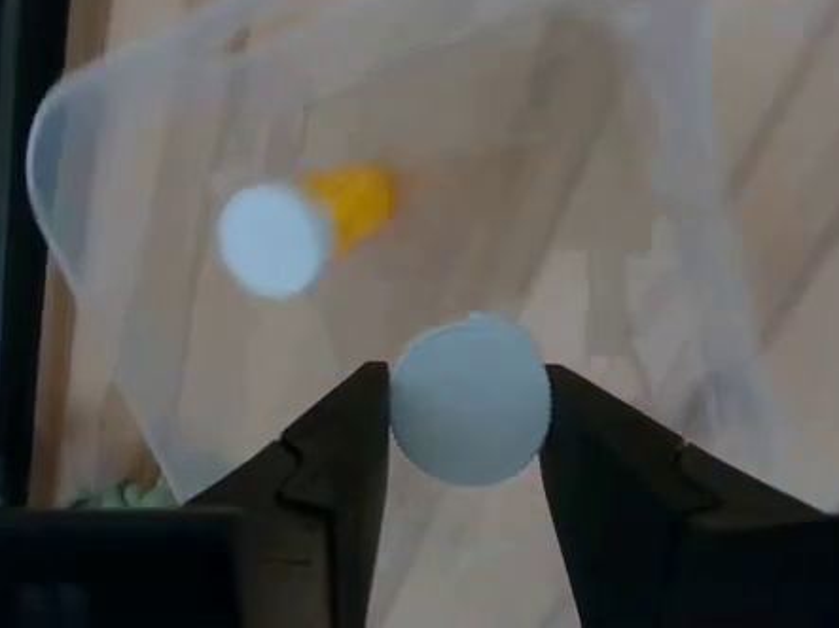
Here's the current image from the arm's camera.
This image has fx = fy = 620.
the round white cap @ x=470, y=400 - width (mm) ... 24
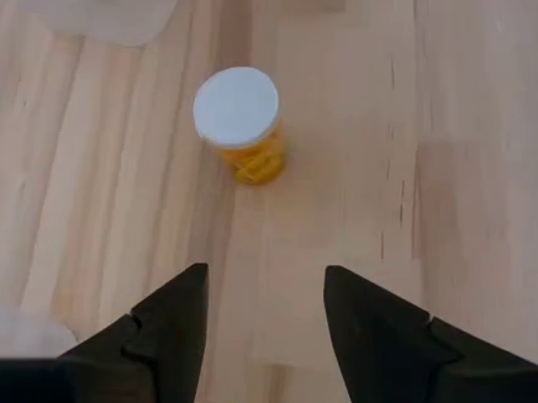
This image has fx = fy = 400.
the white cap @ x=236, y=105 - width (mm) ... 44
